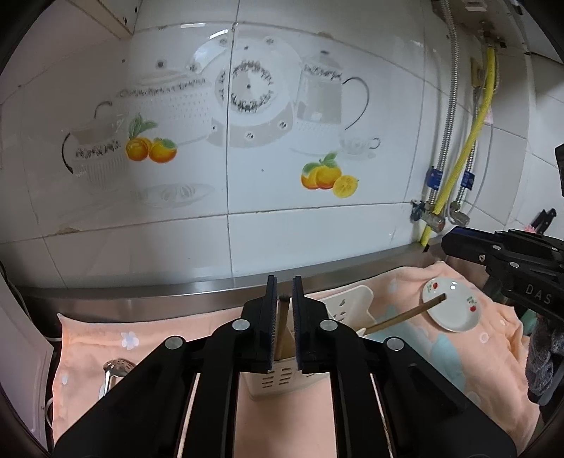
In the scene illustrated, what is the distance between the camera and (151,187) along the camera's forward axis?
226mm

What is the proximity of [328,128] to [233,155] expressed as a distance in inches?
5.10

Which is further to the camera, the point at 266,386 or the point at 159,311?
the point at 159,311

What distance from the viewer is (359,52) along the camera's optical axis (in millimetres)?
217

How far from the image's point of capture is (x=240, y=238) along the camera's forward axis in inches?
11.97

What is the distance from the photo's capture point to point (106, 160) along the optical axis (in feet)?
0.613

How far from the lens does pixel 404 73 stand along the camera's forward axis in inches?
9.79

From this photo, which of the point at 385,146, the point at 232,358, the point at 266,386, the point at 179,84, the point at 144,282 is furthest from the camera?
the point at 385,146

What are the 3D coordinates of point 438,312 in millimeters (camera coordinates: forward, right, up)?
(389, 366, -201)

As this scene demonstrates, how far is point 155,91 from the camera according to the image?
17.4 cm

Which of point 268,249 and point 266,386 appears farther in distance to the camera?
point 268,249

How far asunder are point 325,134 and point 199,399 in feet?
0.965

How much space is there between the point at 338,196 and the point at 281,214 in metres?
0.093

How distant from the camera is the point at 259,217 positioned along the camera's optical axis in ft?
0.977

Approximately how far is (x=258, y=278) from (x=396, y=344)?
290 millimetres

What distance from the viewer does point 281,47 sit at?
19.2 cm

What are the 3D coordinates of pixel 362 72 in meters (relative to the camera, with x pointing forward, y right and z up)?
(0.234, 0.110, 0.219)
